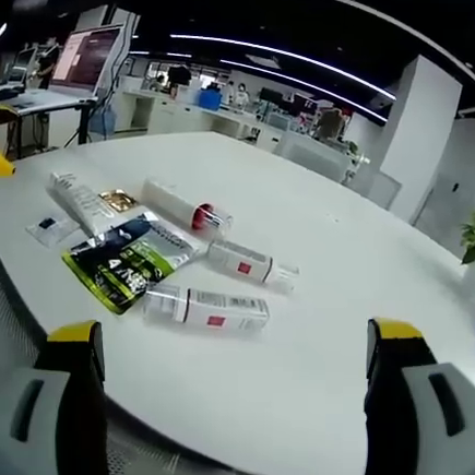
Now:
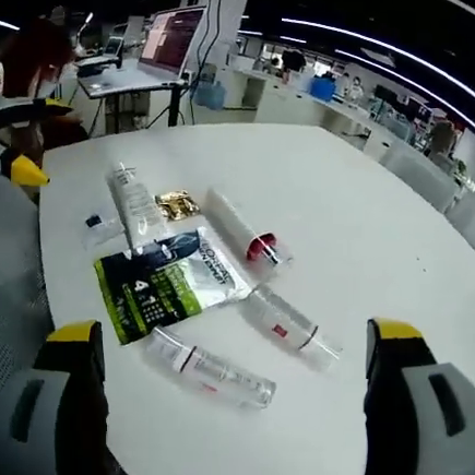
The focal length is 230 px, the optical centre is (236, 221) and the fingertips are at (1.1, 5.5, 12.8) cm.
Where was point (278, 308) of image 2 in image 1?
[236, 252]
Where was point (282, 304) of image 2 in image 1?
[237, 248]
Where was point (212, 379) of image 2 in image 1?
[217, 309]
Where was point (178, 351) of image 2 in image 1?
[175, 301]
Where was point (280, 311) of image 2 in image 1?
[238, 254]
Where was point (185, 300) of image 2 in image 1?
[158, 265]
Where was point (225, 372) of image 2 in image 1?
[224, 302]
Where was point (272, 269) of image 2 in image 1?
[216, 230]
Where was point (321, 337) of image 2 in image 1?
[278, 267]
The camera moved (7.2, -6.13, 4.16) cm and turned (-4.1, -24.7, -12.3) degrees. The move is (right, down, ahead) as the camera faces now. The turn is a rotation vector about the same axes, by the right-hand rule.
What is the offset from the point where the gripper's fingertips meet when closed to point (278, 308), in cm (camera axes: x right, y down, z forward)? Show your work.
In image 1: (236, 252)
Lens distortion: too large to triangulate
Depth ~ 22.8 cm
Right of the camera ~ 4.5 cm
Down from the camera ~ 9.2 cm
From the fingertips = (right, down, depth) - fingertips = (4.5, 9.2, 22.8) - (1.1, 5.5, 12.8) = (3.4, 3.7, 10.0) cm
Would closing now pinch that exact spot? no
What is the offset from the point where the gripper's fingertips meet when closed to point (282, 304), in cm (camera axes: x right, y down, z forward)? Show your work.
In image 1: (237, 248)
Lens distortion: too large to triangulate
Depth ~ 23.3 cm
Right of the camera ~ 5.0 cm
Down from the camera ~ 8.9 cm
From the fingertips = (right, down, depth) - fingertips = (5.0, 8.9, 23.3) - (1.1, 5.5, 12.8) = (3.9, 3.4, 10.5) cm
Would closing now pinch that exact spot? no
